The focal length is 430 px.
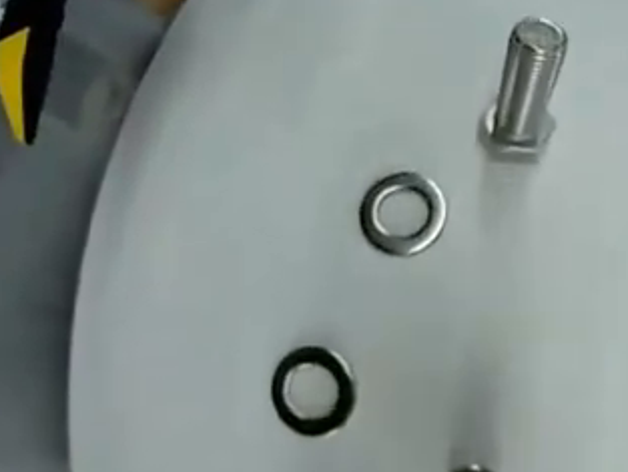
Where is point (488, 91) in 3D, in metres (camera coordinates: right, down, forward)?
(0.077, -0.072, 0.184)

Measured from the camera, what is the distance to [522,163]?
167 mm

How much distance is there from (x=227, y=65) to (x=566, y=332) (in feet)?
0.76

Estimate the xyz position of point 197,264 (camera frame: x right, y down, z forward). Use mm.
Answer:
(-57, 11, 201)

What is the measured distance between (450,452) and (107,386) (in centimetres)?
17.7

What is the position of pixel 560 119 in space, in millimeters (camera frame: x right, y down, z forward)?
(108, -59, 169)

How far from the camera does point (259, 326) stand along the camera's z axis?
7.09 inches

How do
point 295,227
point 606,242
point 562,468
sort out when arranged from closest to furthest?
point 562,468 → point 606,242 → point 295,227

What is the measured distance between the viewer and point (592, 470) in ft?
0.39

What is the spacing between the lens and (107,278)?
220 mm

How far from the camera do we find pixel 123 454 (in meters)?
0.19

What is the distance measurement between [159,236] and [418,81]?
14.9cm

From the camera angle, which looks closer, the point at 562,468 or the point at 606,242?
the point at 562,468

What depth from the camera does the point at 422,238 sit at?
0.17m

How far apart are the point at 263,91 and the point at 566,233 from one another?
0.17 metres

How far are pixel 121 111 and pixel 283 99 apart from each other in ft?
0.42

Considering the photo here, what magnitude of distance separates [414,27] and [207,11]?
0.15m

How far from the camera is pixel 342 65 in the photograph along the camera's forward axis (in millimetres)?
214

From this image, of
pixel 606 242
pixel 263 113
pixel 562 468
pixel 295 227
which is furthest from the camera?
pixel 263 113

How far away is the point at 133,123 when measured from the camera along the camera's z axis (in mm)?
254

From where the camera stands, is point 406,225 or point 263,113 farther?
point 263,113

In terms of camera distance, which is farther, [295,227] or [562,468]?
[295,227]

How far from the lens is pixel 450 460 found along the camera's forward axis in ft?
0.45
